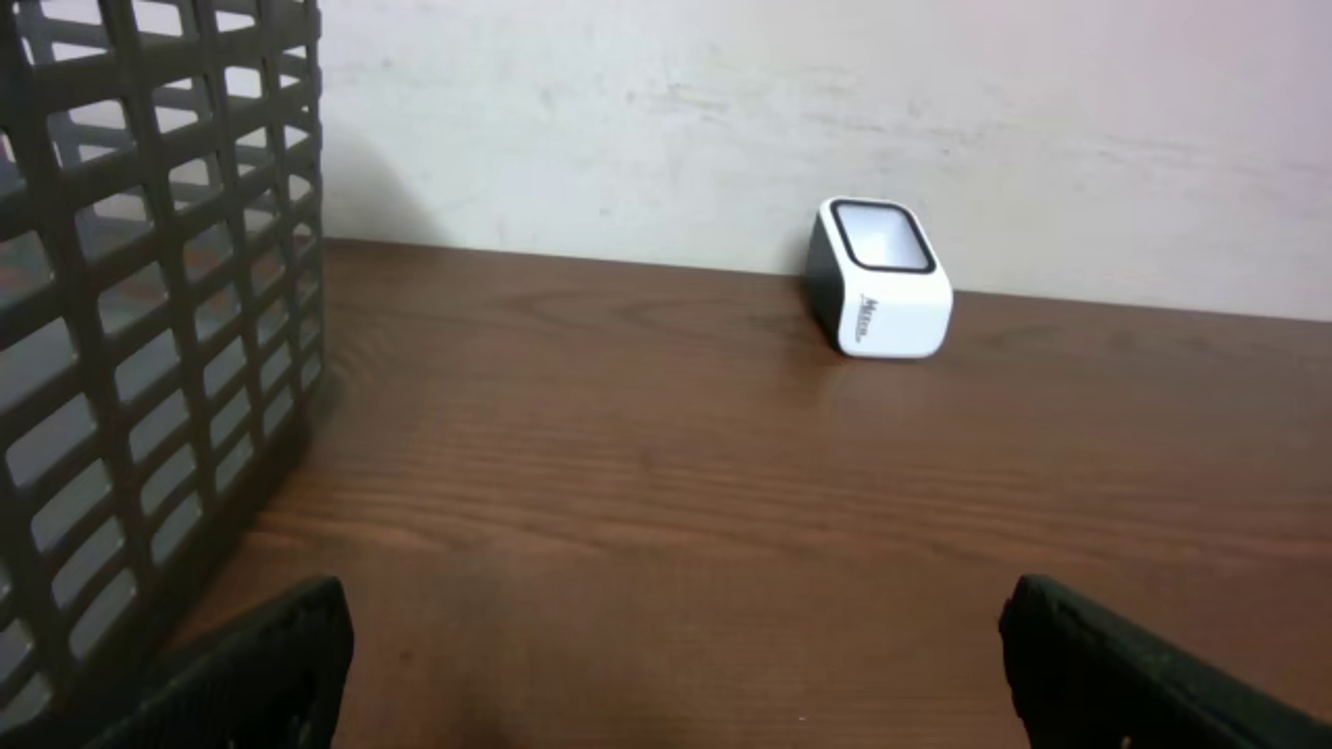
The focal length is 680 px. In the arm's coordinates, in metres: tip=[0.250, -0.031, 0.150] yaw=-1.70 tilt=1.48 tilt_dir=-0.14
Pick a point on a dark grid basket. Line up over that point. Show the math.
Dark grid basket: at (163, 252)
Going straight down, the gripper lands: below the picture
Error right in the picture ~ -0.147 m
Error up in the picture ~ 0.120 m
Picture right, in the arm's axes = (cos(yaw), sin(yaw)) = (cos(-1.70), sin(-1.70)) = (-0.129, -0.992)
Picture up, in the arm's axes = (-sin(yaw), cos(yaw)) = (0.992, -0.129)
Move = error right * picture right + error up * picture up = -0.147 * (-0.129, -0.992) + 0.120 * (0.992, -0.129) = (0.138, 0.130) m
Target = tip + move = (0.250, -0.031) + (0.138, 0.130) = (0.388, 0.099) m
Distance to move = sqrt(0.138**2 + 0.130**2) = 0.190 m
Already lined up (within 0.02 m)? 0.190 >= 0.02, so no
